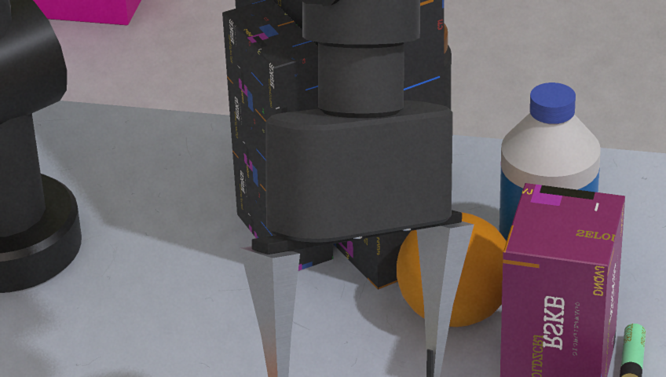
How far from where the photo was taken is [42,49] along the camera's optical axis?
1.327 meters

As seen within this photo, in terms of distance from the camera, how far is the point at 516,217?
1.245 m

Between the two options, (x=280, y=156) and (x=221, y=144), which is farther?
(x=221, y=144)

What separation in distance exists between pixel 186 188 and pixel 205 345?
0.181 m

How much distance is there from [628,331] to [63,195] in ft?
1.353

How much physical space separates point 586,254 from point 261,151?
0.865ft

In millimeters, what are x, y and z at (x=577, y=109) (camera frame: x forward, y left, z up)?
(3119, -382, 123)

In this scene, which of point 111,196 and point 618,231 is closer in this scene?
point 618,231

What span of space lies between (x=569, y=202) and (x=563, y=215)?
0.048 feet

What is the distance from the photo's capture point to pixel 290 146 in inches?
41.16

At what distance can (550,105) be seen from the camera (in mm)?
1314

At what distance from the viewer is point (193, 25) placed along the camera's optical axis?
335.6cm

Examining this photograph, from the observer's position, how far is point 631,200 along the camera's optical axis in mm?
1461

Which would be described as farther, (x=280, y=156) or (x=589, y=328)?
(x=589, y=328)

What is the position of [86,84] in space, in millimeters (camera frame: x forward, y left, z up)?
(3220, 397, 168)

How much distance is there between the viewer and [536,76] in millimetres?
3198

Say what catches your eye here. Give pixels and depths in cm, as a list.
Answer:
- box (561,283): 122.2 cm

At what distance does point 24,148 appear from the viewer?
1.364 metres
